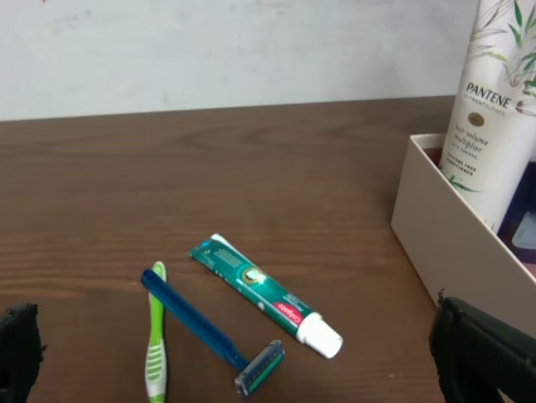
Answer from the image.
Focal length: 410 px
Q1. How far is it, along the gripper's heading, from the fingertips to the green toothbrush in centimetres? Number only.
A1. 10.9

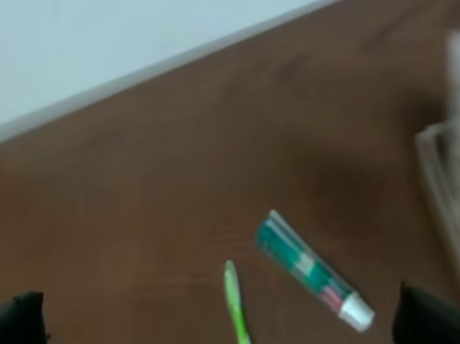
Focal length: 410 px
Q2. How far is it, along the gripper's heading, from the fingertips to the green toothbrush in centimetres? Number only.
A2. 27.4

